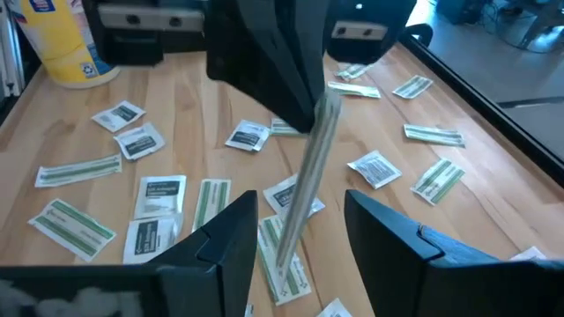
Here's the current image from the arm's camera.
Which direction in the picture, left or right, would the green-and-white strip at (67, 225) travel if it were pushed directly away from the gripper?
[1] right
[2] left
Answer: [2] left
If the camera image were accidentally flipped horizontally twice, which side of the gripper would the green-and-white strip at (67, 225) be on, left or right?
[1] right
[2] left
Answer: [2] left
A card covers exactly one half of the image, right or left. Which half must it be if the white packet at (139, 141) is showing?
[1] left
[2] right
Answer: [2] right
